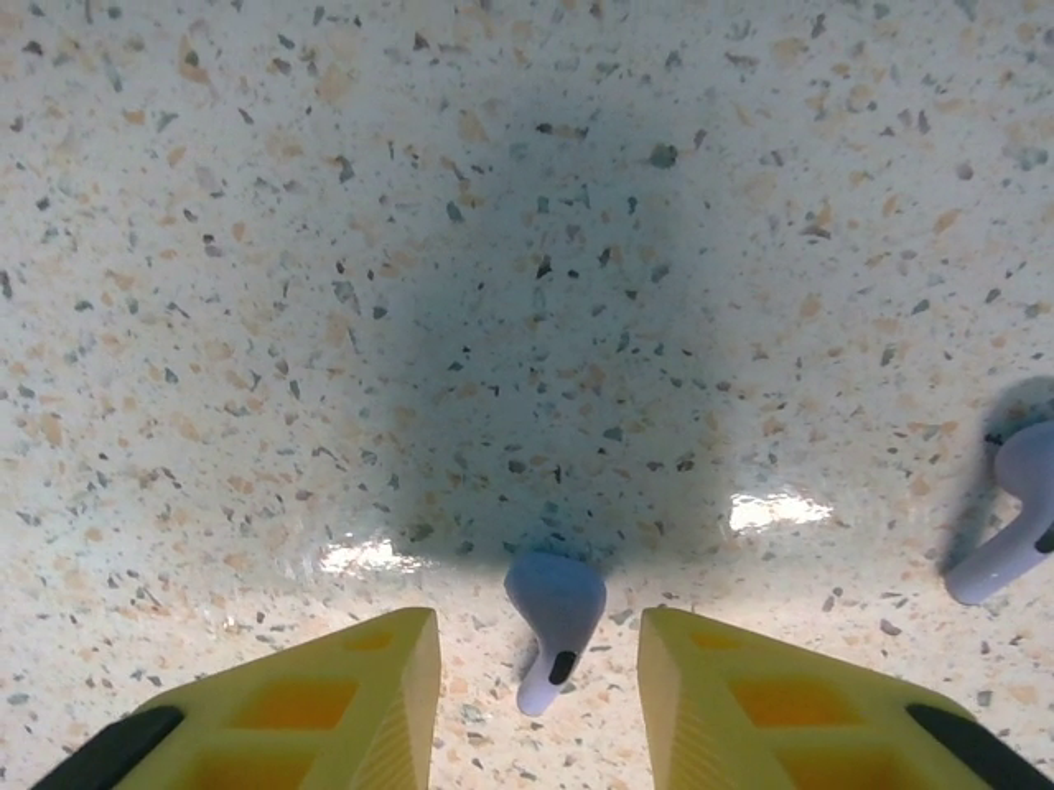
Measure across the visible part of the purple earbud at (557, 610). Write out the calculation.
Actual size ≈ 2.2 cm
Edges: (551, 553), (566, 682)
Size in the image = √((566 - 551)² + (682 - 553)²) = 130 px
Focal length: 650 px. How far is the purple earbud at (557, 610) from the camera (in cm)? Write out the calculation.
Depth = focal length · actual size / size in the image = 650 · 2.2 / 130 = 11.0 cm
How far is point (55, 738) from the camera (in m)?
0.13
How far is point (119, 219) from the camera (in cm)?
9.7
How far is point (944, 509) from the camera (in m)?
0.10
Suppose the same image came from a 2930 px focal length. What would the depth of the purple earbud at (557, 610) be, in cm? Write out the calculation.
Depth = focal length · actual size / size in the image = 2930 · 2.2 / 130 = 49.6 cm
